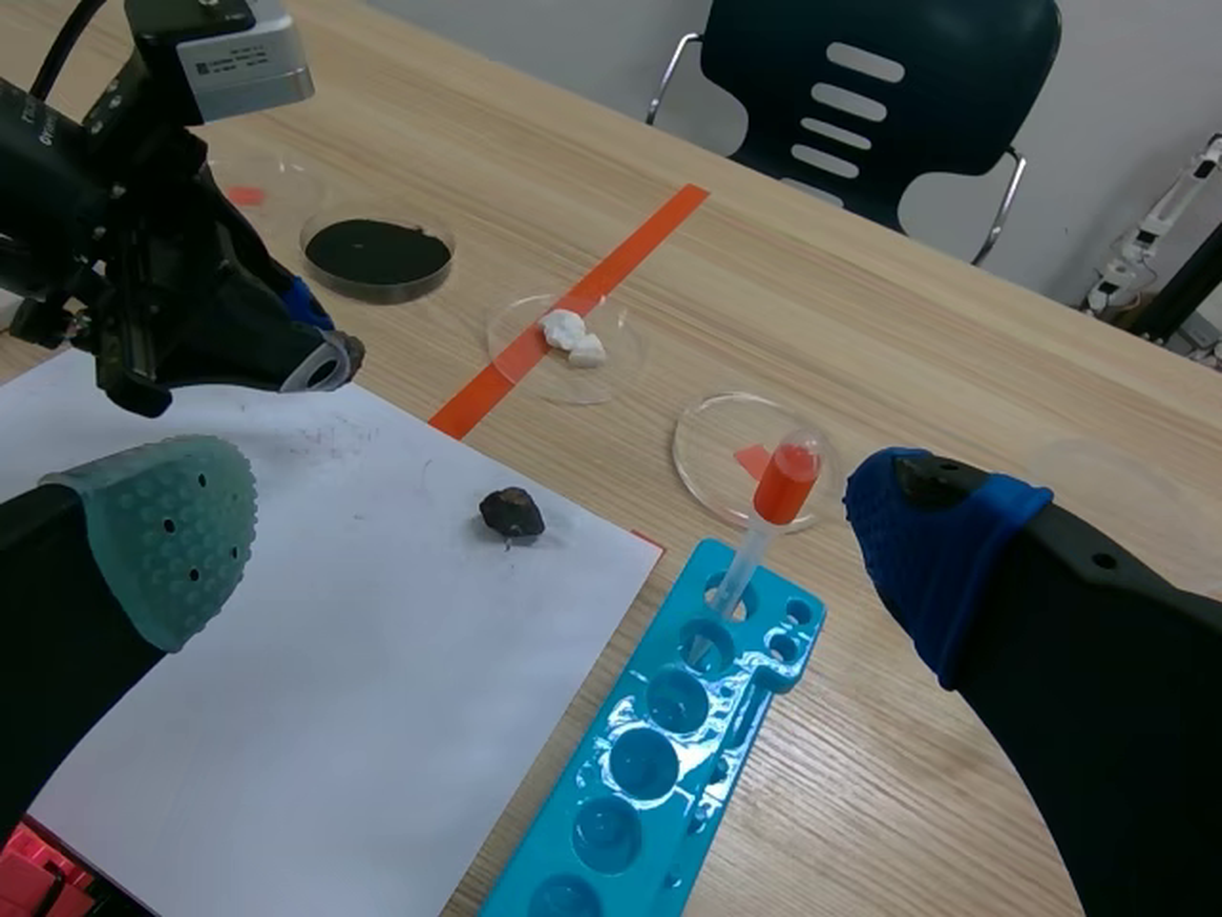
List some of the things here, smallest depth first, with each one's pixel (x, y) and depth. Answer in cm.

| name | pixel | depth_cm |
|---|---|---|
| blue test tube rack | [627, 828] | 20.8 |
| white paper sheet | [413, 616] | 30.6 |
| black rock | [512, 512] | 32.7 |
| clear petri dish | [722, 444] | 40.1 |
| clear petri dish | [552, 379] | 41.0 |
| white chunk | [589, 352] | 41.5 |
| white chunk | [562, 329] | 41.8 |
| clear petri dish | [1135, 505] | 43.4 |
| black powder dish | [371, 253] | 44.6 |
| clear petri dish | [275, 193] | 47.0 |
| black chair | [854, 102] | 107.2 |

